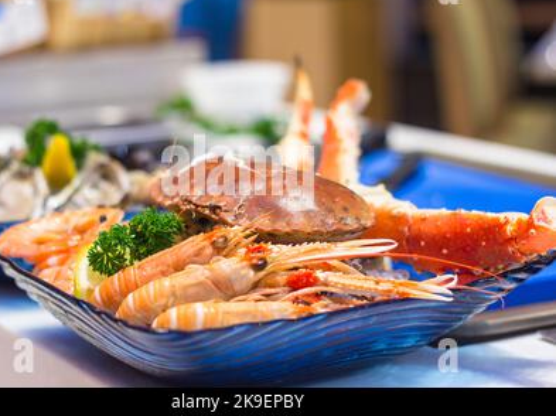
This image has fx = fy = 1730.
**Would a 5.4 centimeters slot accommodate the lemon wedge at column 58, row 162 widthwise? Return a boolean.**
true

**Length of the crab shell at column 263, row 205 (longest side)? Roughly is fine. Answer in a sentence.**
The length of the crab shell at column 263, row 205 is about 15 centimeters.

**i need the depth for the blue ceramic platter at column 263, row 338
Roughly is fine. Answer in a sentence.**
From the lens, the blue ceramic platter at column 263, row 338 is about 108 centimeters away.

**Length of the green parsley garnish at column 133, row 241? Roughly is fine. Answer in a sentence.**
Measured along its longest side, the green parsley garnish at column 133, row 241 is about 7 centimeters.

